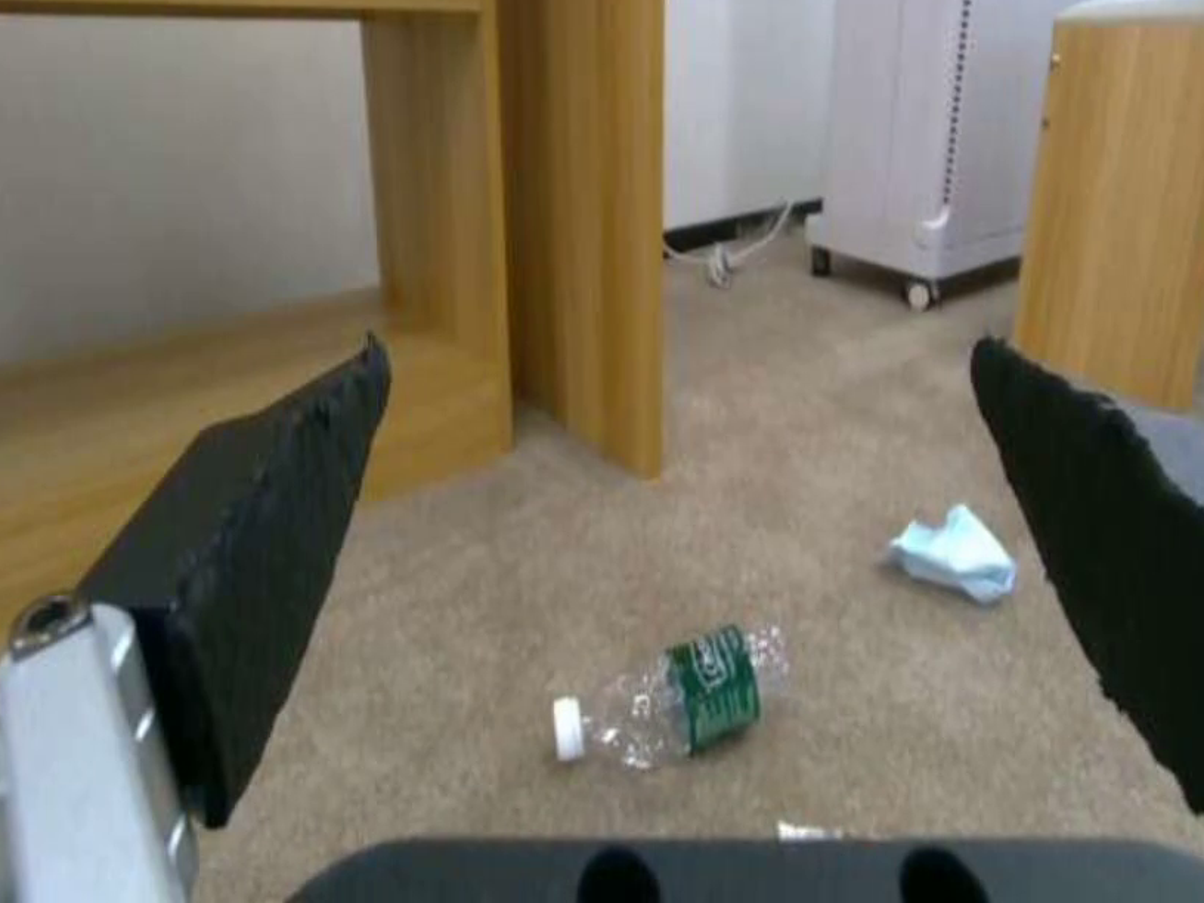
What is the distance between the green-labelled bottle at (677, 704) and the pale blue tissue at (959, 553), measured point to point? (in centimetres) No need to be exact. about 25 centimetres
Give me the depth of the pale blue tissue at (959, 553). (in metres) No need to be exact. about 0.54 metres
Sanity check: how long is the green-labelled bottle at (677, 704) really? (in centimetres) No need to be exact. about 15 centimetres
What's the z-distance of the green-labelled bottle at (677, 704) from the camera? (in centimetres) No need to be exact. about 43 centimetres
